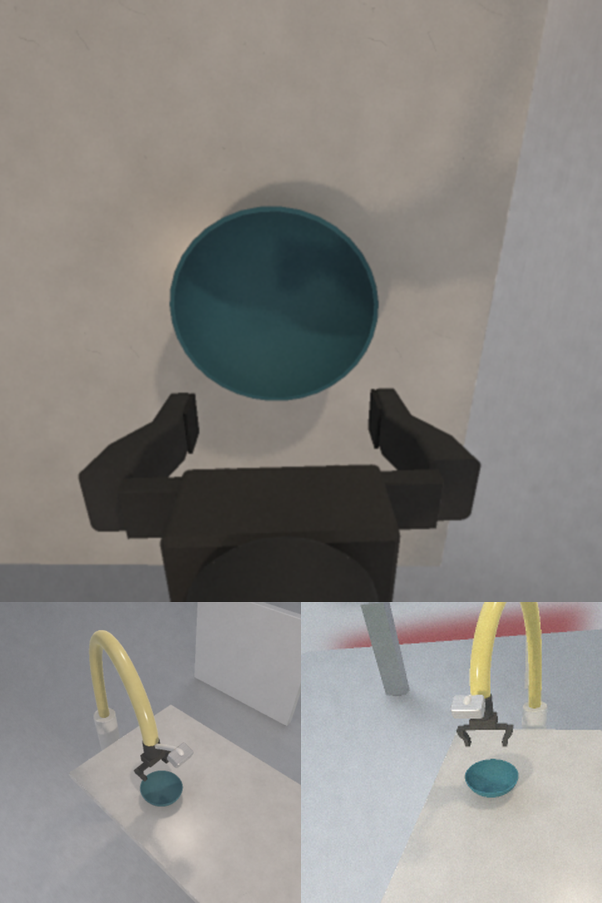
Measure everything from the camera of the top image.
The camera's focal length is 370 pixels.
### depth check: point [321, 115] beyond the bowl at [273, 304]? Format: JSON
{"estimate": false}

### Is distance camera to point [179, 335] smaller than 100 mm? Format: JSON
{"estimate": false}

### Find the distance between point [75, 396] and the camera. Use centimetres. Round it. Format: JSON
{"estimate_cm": 32}

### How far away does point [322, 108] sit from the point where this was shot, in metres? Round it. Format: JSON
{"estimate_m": 0.24}

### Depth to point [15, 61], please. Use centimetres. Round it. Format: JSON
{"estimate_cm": 23}

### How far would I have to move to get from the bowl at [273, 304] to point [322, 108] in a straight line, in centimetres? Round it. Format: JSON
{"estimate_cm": 14}

